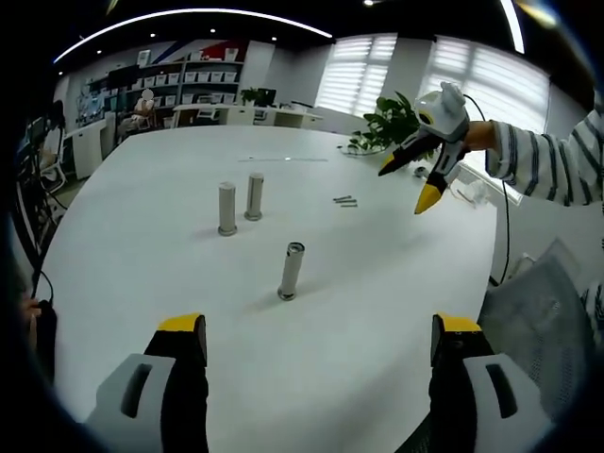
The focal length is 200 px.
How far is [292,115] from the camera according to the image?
10.339 feet

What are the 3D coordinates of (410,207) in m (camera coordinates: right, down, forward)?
(0.246, -0.060, 0.479)

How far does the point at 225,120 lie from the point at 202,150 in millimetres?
2633

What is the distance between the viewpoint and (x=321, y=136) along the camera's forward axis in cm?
105.4

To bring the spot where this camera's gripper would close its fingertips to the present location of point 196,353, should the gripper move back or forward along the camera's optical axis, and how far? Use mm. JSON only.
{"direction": "back", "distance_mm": 53}

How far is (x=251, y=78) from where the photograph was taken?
3743 mm

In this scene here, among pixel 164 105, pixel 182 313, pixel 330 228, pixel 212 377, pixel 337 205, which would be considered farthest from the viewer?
pixel 164 105

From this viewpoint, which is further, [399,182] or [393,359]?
[399,182]

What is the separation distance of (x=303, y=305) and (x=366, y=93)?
3.605 meters

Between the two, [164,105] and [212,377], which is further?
[164,105]

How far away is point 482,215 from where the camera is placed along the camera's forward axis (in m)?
0.737

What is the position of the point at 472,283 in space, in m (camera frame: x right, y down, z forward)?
(0.289, 0.099, 0.276)

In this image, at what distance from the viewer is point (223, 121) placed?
2.607m

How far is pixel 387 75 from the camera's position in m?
2.286

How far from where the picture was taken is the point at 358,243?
11.46 inches

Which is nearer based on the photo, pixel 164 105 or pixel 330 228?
pixel 330 228

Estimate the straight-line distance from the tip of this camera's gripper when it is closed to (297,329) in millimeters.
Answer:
60

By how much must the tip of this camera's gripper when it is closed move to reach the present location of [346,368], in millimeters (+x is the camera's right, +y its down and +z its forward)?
(23, 60, 24)

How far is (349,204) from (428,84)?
2.826 meters

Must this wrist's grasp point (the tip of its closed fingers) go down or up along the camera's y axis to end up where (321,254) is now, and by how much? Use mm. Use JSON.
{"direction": "up", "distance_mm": 28}

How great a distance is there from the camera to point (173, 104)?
120.47 inches

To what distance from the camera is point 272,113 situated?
3.888m

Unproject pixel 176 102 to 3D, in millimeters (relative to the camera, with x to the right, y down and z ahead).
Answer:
(-3233, -2960, 3068)

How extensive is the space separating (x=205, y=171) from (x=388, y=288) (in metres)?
0.412

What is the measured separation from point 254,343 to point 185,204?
0.785 ft

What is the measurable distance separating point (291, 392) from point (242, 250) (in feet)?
0.535

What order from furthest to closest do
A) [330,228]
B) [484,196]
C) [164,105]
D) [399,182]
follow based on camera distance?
[164,105] → [484,196] → [399,182] → [330,228]
